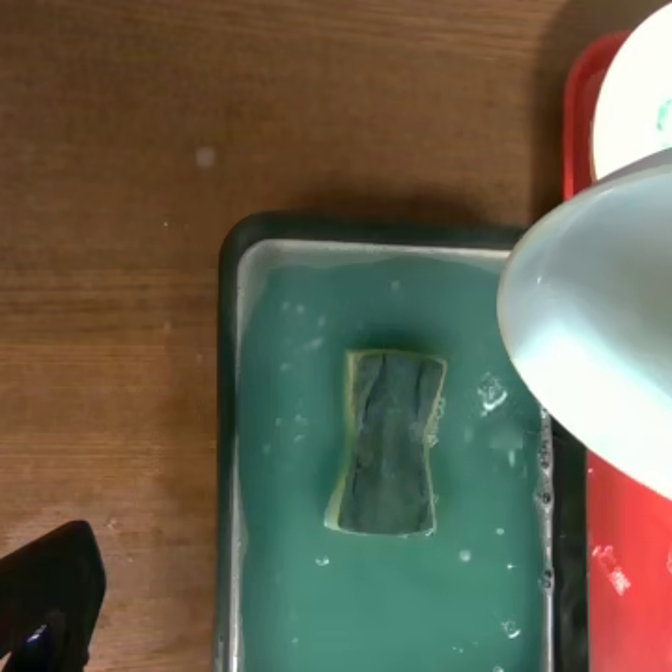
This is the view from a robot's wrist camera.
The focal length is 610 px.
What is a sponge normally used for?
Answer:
It is normally used for scrubbing and cleaning dishes or surfaces.
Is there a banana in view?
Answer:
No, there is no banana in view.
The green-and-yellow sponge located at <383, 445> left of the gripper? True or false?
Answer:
True.
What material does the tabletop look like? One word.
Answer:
Wood
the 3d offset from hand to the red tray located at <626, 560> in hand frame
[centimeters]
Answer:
Right 13.0 centimeters, down 20.3 centimeters and forward 19.2 centimeters.
